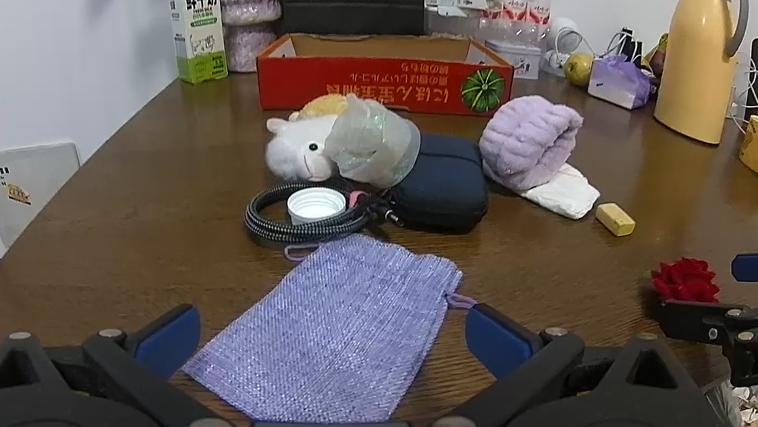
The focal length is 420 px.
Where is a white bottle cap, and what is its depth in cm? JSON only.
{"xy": [315, 205], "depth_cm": 29.0}
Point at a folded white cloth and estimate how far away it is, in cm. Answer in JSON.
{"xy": [565, 193], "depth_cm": 31.5}
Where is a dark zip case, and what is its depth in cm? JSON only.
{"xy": [441, 181], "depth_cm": 29.1}
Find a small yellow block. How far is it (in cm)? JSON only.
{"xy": [616, 218], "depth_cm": 27.7}
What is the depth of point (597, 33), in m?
0.80
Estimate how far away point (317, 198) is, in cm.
29.7
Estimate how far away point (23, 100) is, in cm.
82.9
